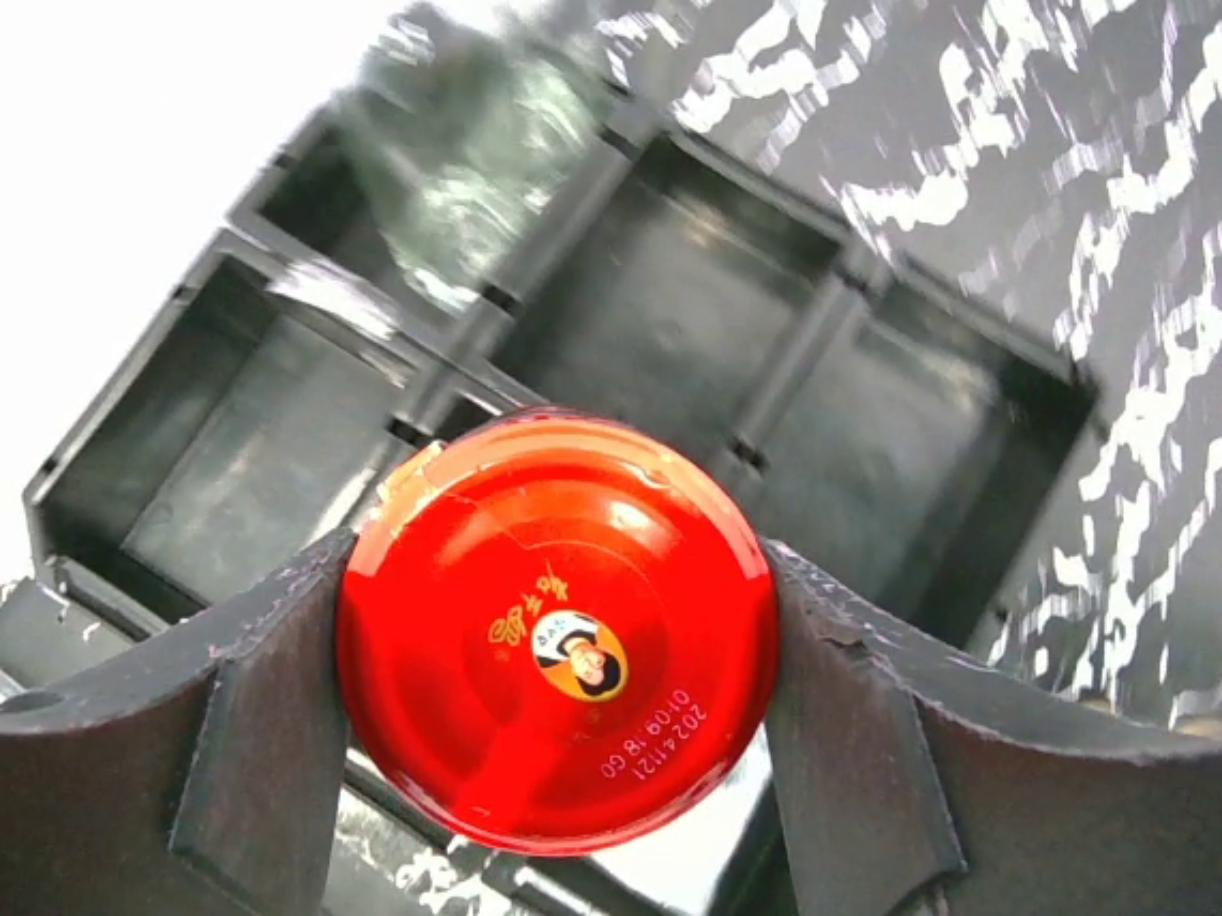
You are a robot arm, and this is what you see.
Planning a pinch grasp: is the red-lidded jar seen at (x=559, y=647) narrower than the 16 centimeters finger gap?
yep

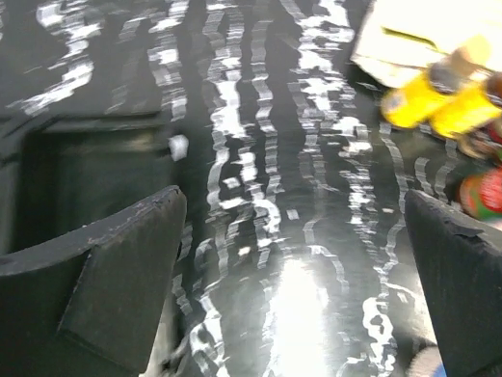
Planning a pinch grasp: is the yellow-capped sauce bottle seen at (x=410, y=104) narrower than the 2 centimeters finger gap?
nope

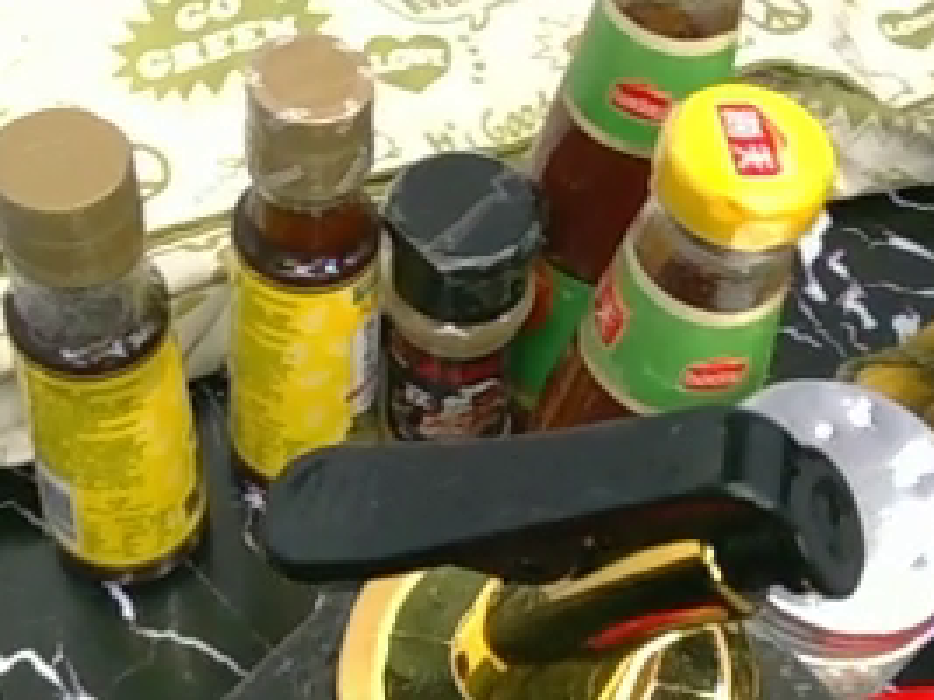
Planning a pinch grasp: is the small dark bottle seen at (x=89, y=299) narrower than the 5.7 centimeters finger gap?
yep

